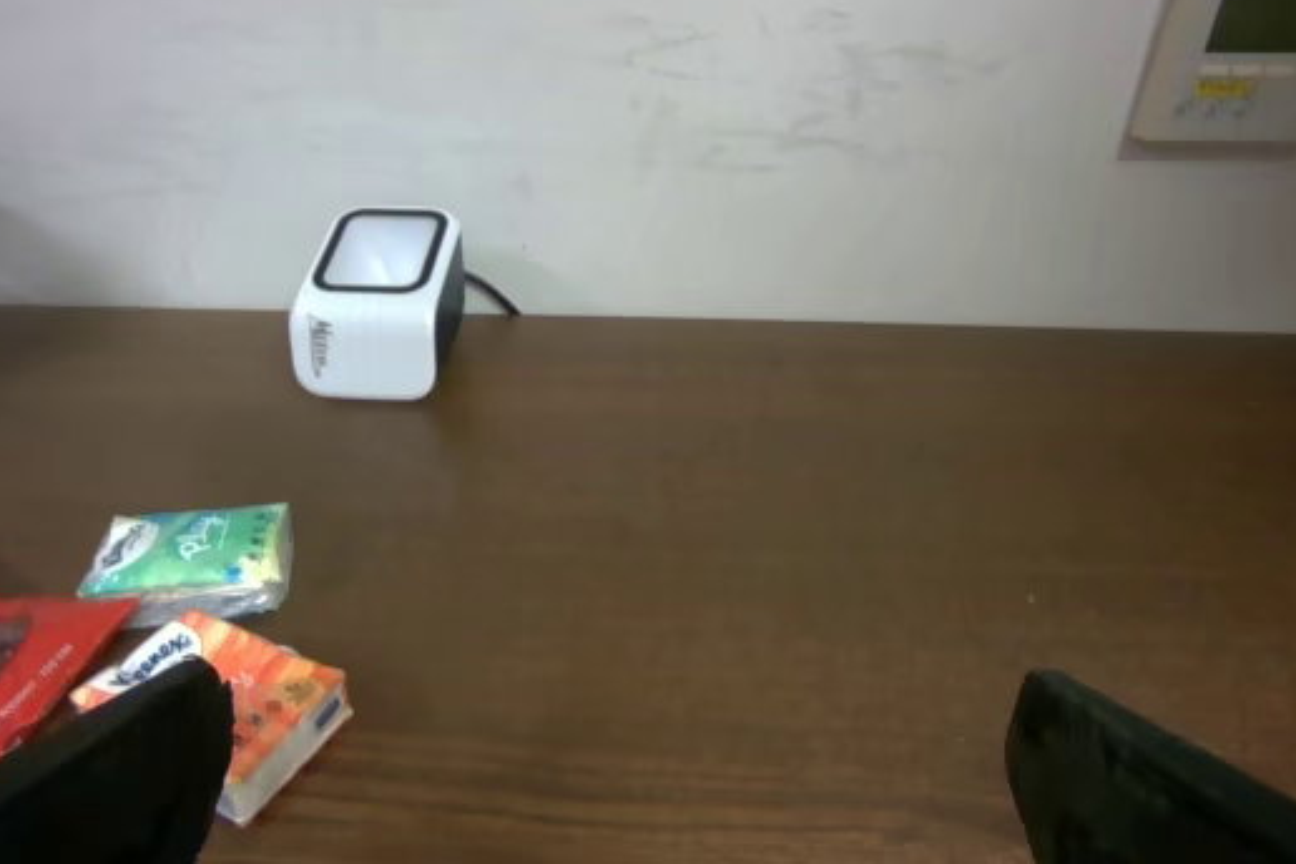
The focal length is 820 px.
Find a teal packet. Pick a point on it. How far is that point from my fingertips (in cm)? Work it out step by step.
Where the fingertips would meet: at (613, 708), depth ≈ 9.5 cm
Teal packet: at (207, 558), depth ≈ 33.4 cm
Forward = object depth - fingertip depth = 33.4 - 9.5 = 23.9 cm
Right of the fingertips ≈ -16.8 cm
Down from the fingertips ≈ 2.7 cm
Distance = √(forward² + right² + down²) = √(23.9² + (-16.8)² + 2.7²) = 29.3 cm
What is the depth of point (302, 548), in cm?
38.1
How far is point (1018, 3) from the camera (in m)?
0.517
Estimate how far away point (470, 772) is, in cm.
27.7
